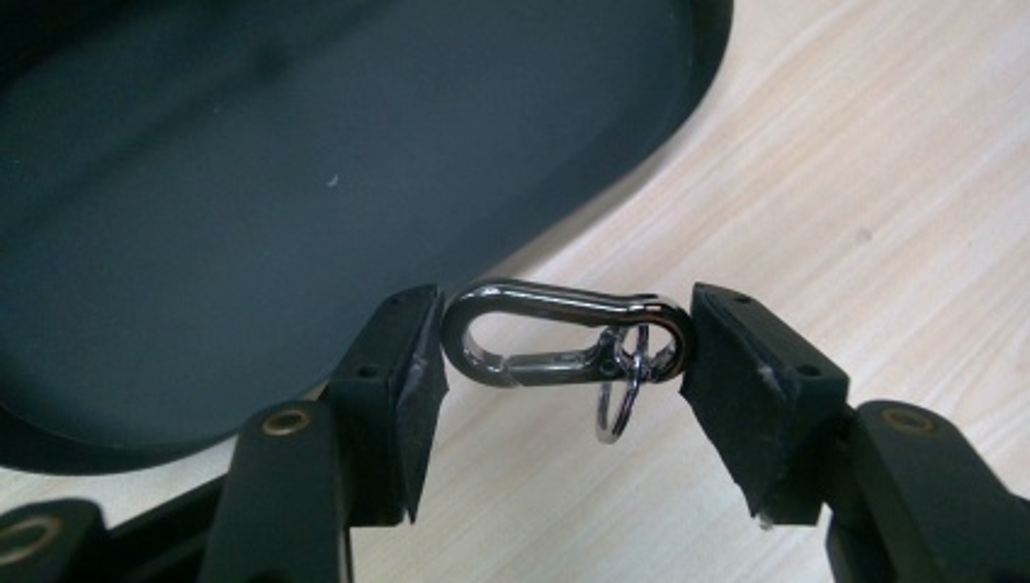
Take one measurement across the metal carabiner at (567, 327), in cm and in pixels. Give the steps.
Real size ≈ 1.7 cm
Opposite edges: (567, 290), (567, 382)
Apparent size = 382 - 290 = 92 px
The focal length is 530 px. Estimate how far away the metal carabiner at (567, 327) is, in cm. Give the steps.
Distance from the camera = focal length × real size / apparent size = 530 × 1.7 / 92 = 9.8 cm
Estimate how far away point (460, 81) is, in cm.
19.7
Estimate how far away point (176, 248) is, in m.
0.181
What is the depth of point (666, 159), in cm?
20.3
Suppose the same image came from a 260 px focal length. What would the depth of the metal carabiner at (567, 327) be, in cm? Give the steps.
Distance from the camera = focal length × real size / apparent size = 260 × 1.7 / 92 = 4.8 cm
